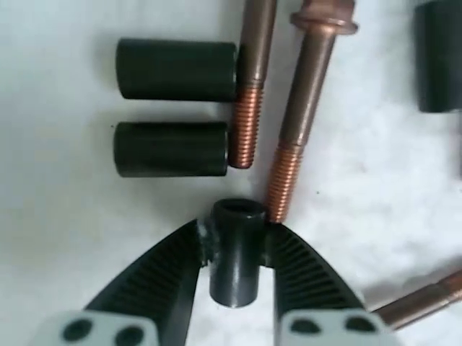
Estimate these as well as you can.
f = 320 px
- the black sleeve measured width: 0.021 m.
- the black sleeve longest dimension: 0.036 m.
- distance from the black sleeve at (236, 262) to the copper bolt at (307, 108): 0.054 m.
